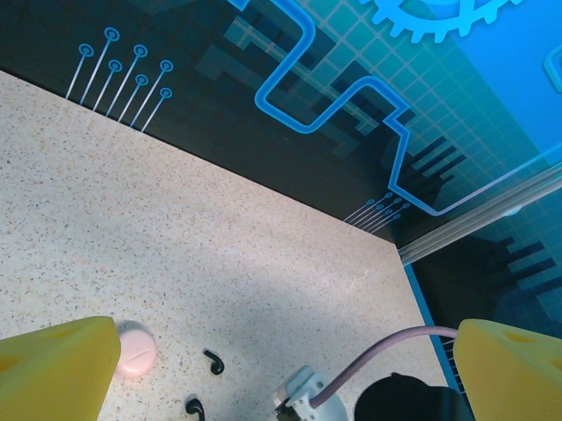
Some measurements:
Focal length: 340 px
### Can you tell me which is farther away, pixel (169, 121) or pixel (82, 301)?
pixel (169, 121)

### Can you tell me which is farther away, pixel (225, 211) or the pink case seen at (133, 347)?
pixel (225, 211)

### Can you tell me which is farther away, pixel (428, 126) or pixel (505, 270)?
pixel (505, 270)

